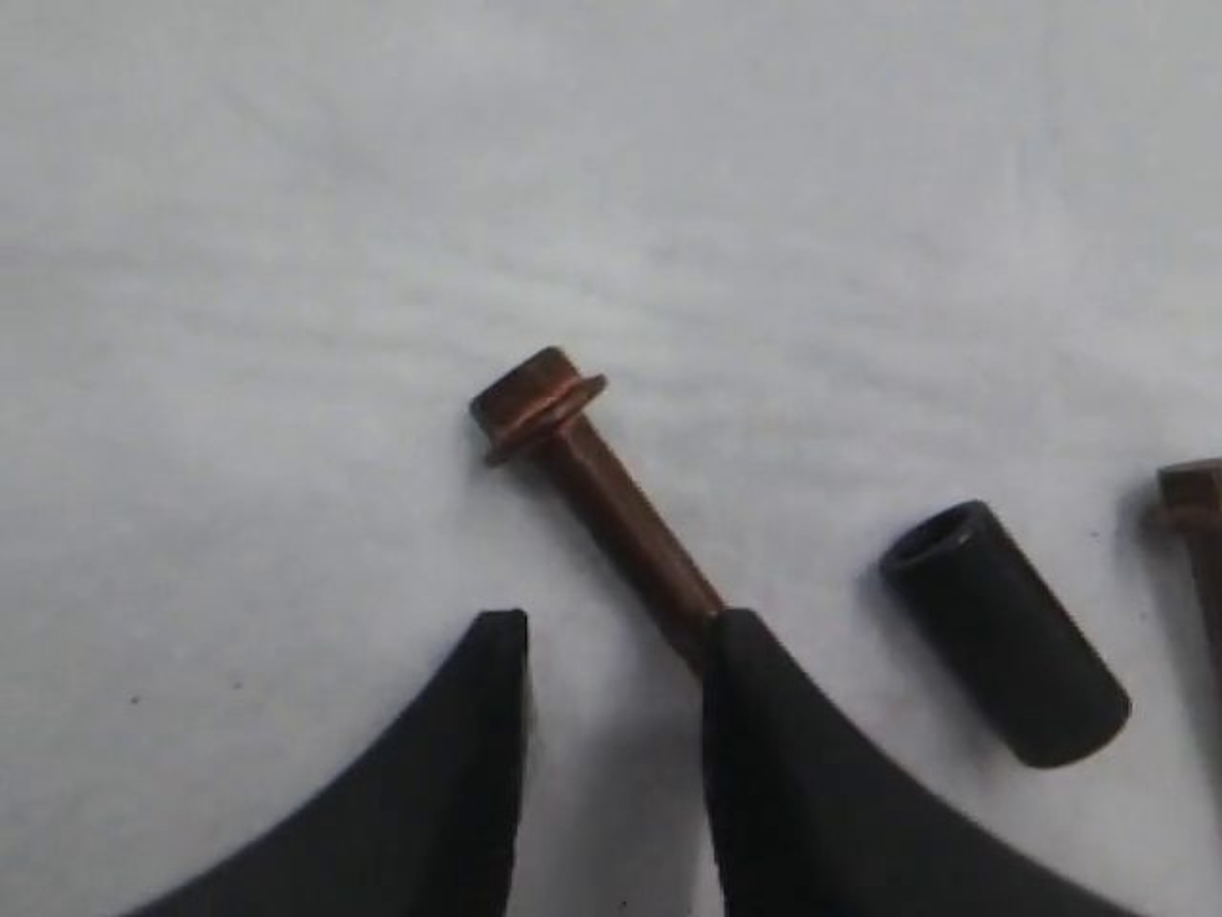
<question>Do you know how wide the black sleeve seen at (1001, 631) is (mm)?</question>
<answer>~18 millimetres</answer>
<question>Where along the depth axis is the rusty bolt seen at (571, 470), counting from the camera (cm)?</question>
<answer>~12.2 centimetres</answer>
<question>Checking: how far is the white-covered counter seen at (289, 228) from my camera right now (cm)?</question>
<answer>~13.0 centimetres</answer>
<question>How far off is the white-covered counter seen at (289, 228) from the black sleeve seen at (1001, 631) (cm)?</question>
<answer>~11.0 centimetres</answer>
